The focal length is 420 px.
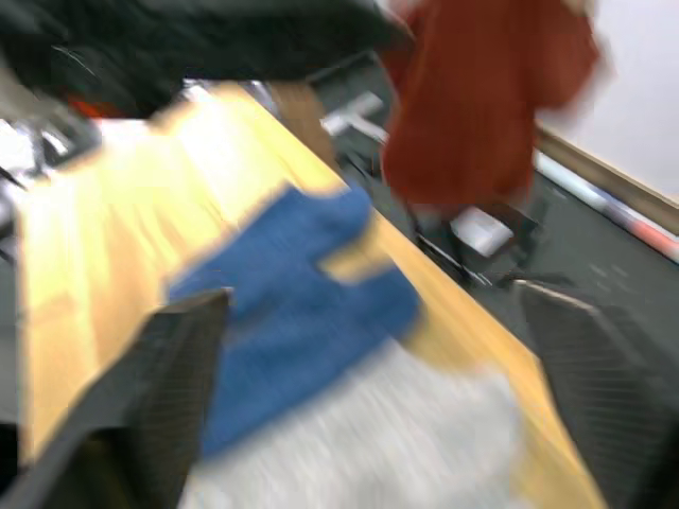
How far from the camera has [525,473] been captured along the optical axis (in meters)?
0.229

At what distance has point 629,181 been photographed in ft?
3.481

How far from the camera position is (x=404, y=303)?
0.980ft

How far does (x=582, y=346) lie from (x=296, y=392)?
0.742 ft

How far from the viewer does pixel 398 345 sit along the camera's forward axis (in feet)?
0.944

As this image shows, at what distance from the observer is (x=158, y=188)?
47.4 centimetres

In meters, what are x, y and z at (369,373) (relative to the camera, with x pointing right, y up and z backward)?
(0.019, -0.080, -0.282)

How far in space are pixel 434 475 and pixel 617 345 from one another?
8.05 inches

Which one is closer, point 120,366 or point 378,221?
point 120,366

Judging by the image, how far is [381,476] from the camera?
0.244 metres

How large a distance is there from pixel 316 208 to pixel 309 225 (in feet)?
0.068

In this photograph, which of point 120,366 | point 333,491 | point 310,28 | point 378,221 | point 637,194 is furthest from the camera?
point 637,194

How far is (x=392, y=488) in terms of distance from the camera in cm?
23.9

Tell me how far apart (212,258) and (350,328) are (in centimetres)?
15.6

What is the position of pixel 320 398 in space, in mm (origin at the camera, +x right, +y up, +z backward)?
(-14, -95, -277)

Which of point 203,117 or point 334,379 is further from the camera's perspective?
point 203,117

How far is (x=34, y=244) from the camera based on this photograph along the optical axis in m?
0.467

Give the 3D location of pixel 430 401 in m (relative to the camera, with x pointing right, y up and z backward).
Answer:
(0.055, -0.092, -0.263)

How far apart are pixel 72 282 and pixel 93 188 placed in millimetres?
148

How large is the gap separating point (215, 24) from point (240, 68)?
0.015 m

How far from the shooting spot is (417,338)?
29.1cm

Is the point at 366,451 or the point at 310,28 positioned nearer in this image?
the point at 310,28

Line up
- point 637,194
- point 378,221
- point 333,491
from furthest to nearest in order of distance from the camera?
point 637,194, point 378,221, point 333,491
